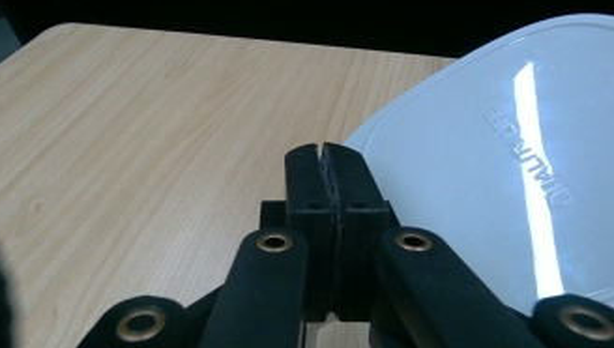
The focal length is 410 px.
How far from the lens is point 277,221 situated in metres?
0.095

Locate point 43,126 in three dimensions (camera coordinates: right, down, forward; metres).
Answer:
(-0.216, -0.039, 0.326)

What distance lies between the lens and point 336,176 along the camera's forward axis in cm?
9.9

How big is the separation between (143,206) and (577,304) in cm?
25.0

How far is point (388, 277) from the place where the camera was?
73 mm

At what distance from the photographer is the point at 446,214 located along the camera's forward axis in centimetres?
10.7

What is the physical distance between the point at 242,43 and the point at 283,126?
132mm

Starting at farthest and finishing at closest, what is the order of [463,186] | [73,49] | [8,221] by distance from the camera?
[73,49], [8,221], [463,186]

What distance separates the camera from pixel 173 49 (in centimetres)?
39.6

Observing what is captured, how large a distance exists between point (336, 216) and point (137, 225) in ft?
0.663

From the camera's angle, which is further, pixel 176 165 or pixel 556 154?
pixel 176 165

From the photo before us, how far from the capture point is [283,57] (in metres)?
0.375

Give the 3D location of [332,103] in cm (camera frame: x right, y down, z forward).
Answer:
(2.0, -5.6, 32.6)

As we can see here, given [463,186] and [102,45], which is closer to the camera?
[463,186]

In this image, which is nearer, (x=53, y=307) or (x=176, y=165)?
(x=53, y=307)

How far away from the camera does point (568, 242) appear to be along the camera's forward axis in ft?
0.300

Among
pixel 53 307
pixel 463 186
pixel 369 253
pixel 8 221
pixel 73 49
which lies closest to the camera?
pixel 369 253

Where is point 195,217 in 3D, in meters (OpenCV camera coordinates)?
(-0.071, 0.028, 0.255)

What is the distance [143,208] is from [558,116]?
0.773 ft

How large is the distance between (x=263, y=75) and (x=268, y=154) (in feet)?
0.326

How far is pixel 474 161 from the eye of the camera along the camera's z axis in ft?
0.365

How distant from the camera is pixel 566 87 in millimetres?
103
